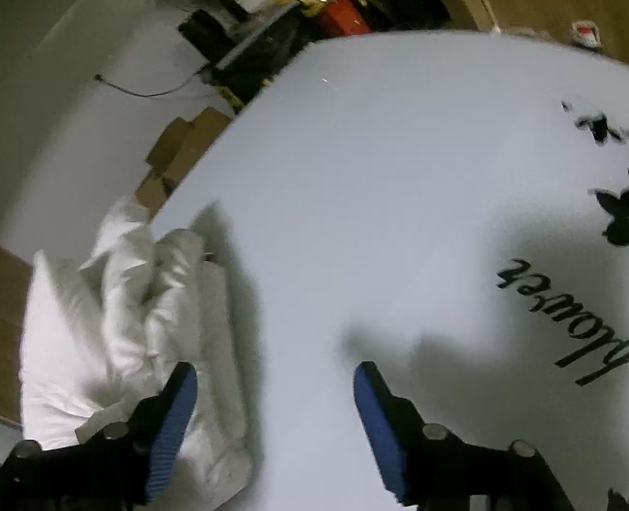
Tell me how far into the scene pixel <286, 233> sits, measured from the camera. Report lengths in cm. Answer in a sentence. The camera is separated from pixel <286, 233> by 27.1 cm.
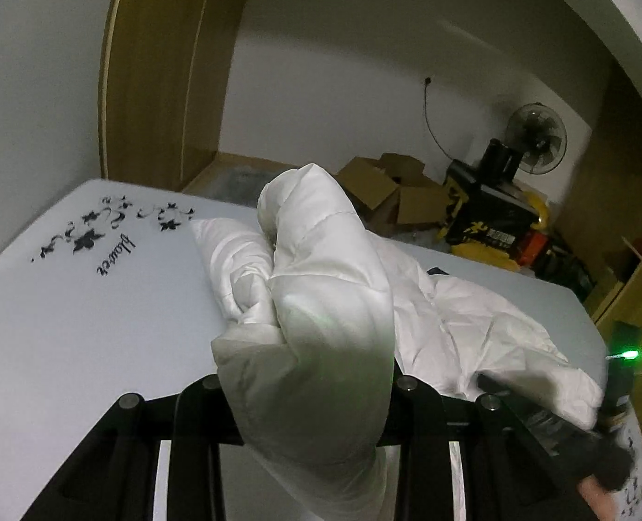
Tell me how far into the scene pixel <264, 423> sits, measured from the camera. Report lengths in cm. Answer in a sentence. The camera is separated from pixel <264, 423> by 7.3 cm.
